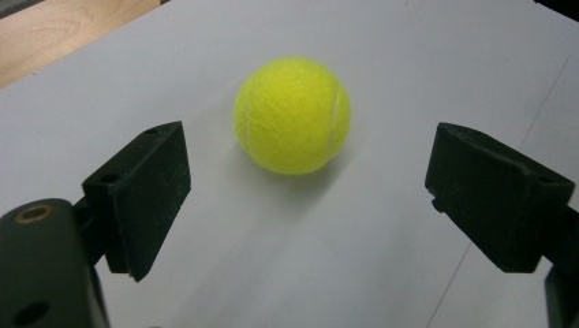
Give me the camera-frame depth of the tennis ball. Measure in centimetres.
14.3 centimetres
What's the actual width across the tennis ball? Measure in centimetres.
6.2 centimetres
